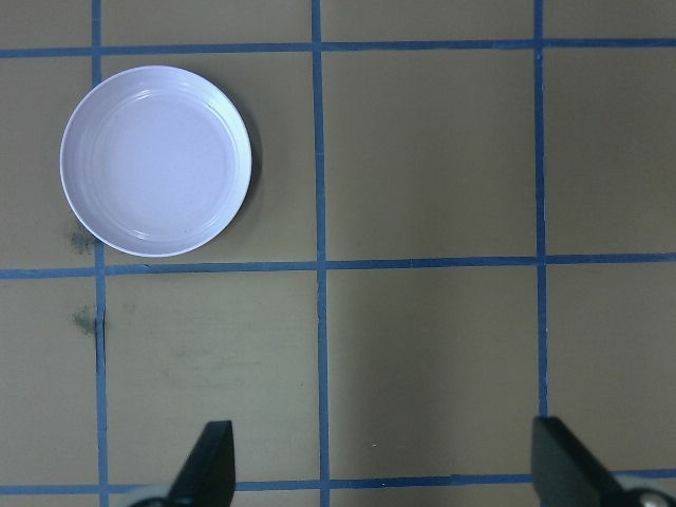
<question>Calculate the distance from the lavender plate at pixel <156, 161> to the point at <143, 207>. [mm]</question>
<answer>52 millimetres</answer>
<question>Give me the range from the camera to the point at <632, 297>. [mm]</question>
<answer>533 millimetres</answer>
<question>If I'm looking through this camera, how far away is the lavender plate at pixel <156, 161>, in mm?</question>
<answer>527 millimetres</answer>
